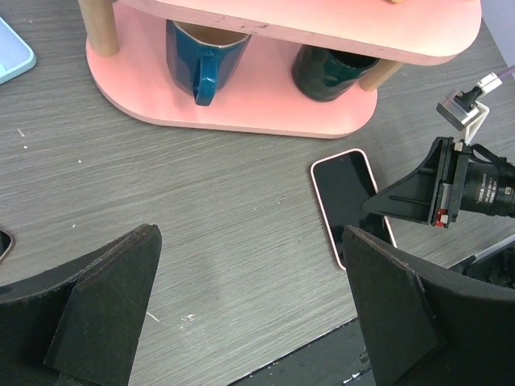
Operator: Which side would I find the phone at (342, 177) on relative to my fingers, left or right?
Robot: Confirmed: right.
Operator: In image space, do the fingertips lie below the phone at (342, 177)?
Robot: Yes.
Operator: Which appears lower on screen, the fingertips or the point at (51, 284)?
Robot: In the picture, the point at (51, 284) appears lower than the fingertips.
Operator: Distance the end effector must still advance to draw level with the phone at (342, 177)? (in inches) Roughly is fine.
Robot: Approximately 8 in.
